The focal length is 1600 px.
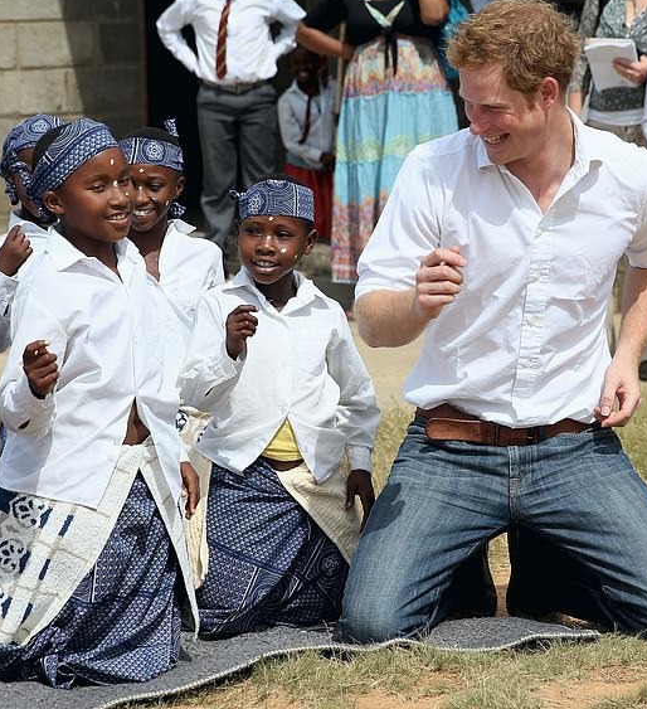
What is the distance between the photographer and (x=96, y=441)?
13.2 ft

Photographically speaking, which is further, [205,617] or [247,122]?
[247,122]

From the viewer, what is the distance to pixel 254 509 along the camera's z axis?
450 centimetres

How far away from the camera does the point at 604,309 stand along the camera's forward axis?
4458 millimetres

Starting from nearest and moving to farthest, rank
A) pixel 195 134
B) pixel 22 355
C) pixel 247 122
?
pixel 22 355
pixel 247 122
pixel 195 134

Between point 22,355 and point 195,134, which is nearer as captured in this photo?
point 22,355

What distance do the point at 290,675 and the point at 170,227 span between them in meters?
1.75

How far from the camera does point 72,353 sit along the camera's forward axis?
3964 millimetres

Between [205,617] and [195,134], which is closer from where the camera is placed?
[205,617]

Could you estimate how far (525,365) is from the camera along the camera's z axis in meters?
4.32

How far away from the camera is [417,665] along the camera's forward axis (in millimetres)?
4163

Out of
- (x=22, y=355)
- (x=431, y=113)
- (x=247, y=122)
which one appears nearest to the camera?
(x=22, y=355)

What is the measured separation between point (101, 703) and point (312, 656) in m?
0.57

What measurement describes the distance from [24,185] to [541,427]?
158 cm

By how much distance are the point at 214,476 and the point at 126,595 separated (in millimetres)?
520

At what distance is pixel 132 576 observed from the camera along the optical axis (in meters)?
4.13

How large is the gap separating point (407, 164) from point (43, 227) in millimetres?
1284

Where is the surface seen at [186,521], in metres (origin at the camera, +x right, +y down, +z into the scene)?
(-0.38, 0.46, 4.46)

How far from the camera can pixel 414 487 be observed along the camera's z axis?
4.43 m

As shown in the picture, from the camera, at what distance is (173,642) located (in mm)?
4214

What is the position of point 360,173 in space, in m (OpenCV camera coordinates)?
(0.19, -0.95, 8.37)

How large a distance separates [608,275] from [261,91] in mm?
5580

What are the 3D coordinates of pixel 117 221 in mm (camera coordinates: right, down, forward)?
(-521, -338, 4066)
